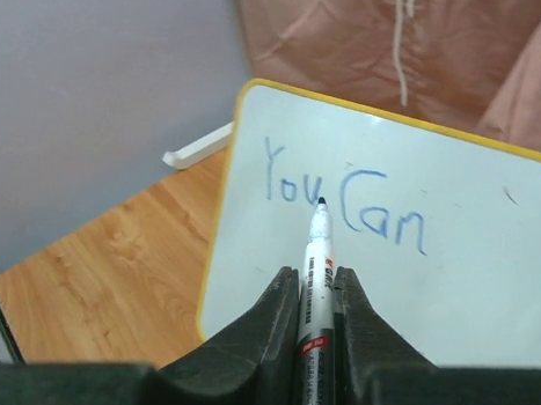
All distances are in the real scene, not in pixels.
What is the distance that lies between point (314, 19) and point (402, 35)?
3.97 inches

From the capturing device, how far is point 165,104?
0.830 metres

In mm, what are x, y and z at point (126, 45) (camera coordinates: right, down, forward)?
(-202, -225, 755)

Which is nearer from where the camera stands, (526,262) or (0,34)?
(526,262)

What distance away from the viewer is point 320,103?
0.422 meters

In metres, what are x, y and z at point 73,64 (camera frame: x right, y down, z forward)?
(-0.264, -0.188, 0.725)

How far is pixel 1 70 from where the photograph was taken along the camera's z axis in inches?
26.77

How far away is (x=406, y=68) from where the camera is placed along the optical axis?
0.538 metres

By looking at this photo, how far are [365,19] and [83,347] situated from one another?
48.9 centimetres

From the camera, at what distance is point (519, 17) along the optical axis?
1.428 feet

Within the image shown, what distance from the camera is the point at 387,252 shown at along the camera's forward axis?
1.266ft

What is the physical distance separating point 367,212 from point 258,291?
14.3cm

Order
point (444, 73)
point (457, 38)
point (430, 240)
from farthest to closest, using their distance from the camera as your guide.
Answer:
point (444, 73) > point (457, 38) > point (430, 240)

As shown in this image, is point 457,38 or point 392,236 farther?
point 457,38

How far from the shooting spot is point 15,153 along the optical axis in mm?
732

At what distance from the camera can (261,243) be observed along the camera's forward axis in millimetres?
474

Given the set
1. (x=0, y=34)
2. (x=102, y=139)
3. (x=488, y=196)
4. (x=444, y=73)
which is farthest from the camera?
(x=102, y=139)

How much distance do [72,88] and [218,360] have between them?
0.731 m

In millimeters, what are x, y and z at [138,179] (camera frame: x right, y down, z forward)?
(-212, -37, 858)

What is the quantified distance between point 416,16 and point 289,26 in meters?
0.154

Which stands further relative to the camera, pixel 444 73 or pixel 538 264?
pixel 444 73

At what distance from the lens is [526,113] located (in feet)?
1.364

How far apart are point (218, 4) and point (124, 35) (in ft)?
0.514
